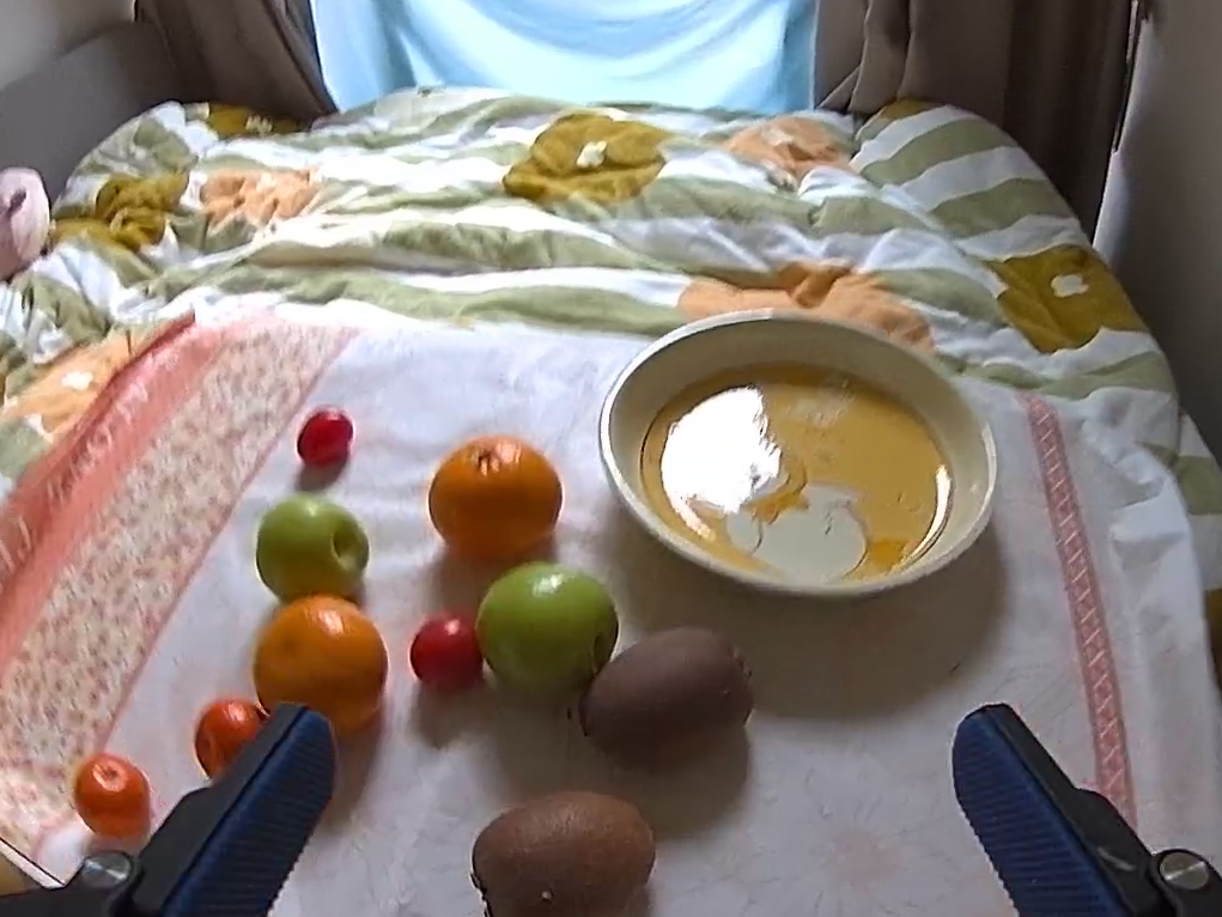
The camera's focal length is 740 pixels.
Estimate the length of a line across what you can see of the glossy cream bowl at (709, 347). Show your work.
Real span ≈ 19.6 cm
Opposite edges: (601, 415), (993, 494)
Apparent span = √((993 − 601)² + (494 − 415)²) = 400 px
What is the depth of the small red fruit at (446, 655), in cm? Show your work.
Real span ≈ 3.1 cm
Opposite edges: (446, 614), (446, 690)
Apparent span = 690 − 614 = 76 px
Distance from the camera = focal length × real span ÷ apparent span = 740 × 3.1 ÷ 76 = 30.2 cm
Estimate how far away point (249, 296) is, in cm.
90.0
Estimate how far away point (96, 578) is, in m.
0.34
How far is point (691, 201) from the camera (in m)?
0.88
